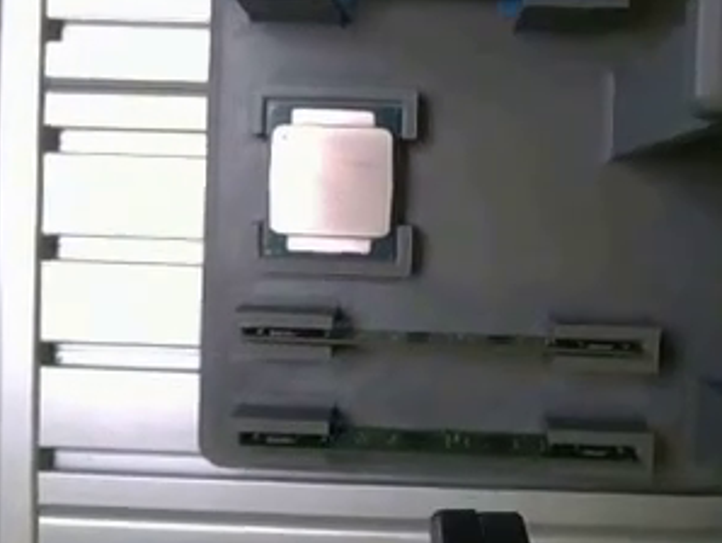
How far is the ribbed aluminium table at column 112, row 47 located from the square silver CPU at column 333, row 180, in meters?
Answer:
0.100m.
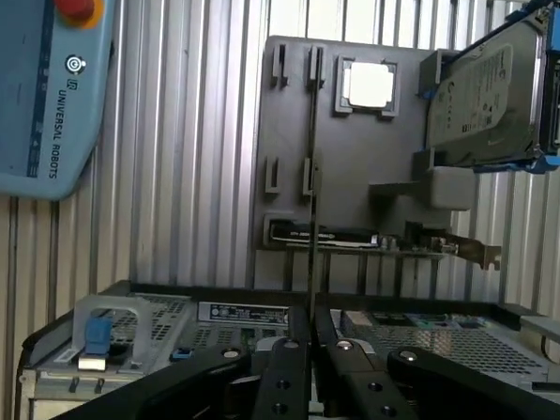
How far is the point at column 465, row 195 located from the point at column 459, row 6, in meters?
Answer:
0.262m.
